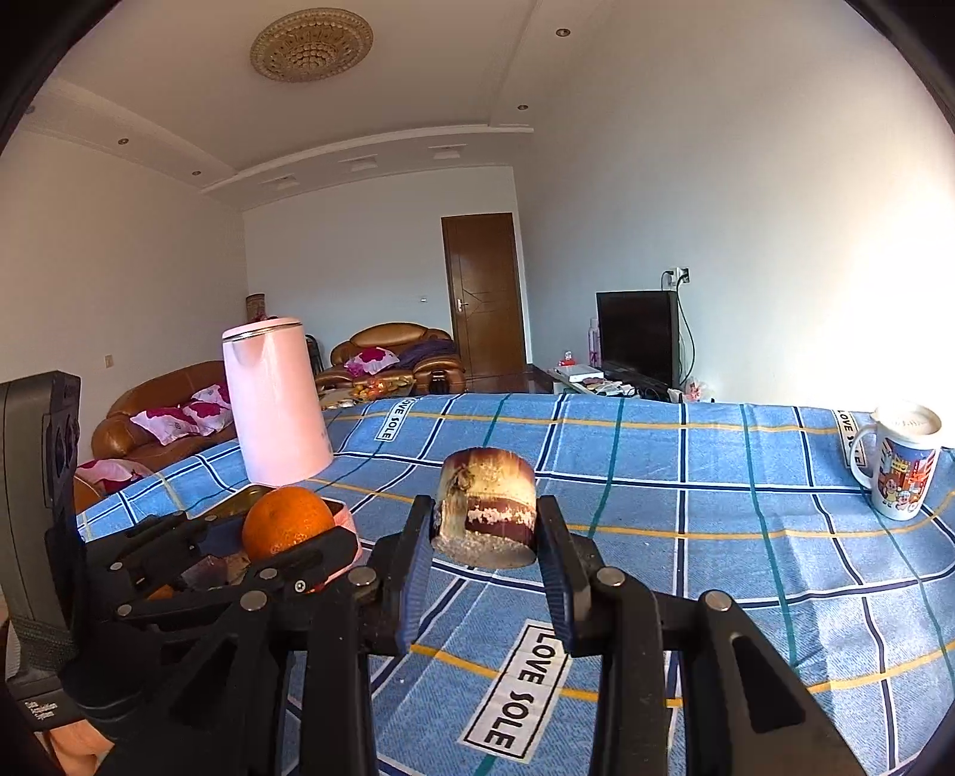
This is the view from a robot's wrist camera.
- Which object lies further away from the lens, the short brown cylinder or the orange located at x=286, y=516?
= orange
- For the short brown cylinder, is its width over 60 mm?
= No
